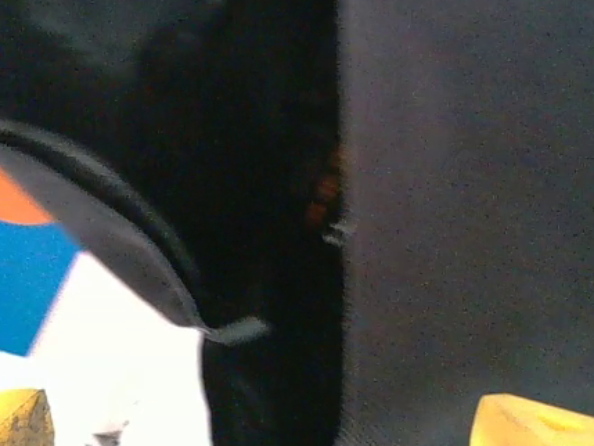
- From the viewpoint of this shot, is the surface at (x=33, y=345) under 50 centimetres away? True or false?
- false
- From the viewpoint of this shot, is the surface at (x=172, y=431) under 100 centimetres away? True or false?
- true
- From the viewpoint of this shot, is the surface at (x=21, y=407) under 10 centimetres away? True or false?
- true
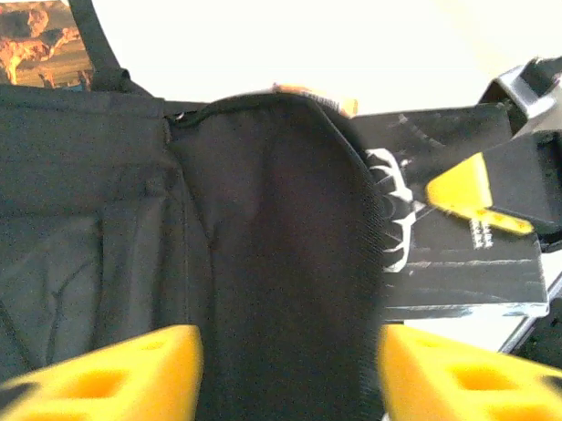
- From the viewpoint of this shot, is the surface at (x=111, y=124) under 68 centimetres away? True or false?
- true
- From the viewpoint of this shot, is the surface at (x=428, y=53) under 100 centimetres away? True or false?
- true
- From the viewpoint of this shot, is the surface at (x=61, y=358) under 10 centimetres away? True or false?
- false
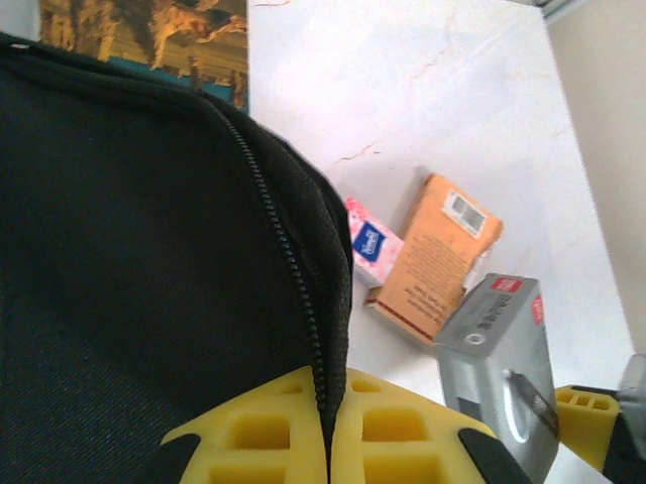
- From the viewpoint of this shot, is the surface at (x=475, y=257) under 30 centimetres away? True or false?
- false
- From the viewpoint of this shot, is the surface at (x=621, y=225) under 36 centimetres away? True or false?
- false
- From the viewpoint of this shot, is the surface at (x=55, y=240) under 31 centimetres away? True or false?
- true
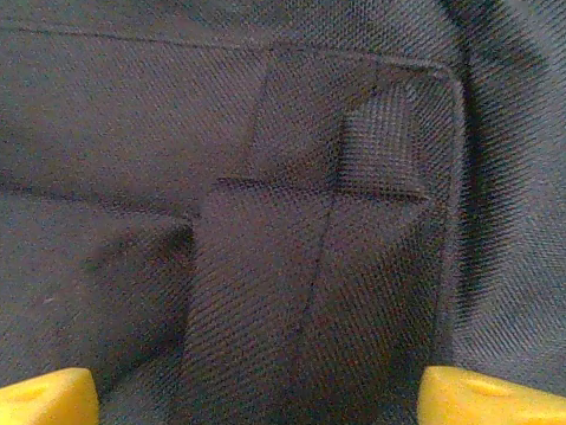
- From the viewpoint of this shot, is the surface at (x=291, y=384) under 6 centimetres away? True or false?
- false
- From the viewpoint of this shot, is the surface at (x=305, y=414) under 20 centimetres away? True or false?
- true
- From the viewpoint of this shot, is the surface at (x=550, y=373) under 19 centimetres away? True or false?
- true
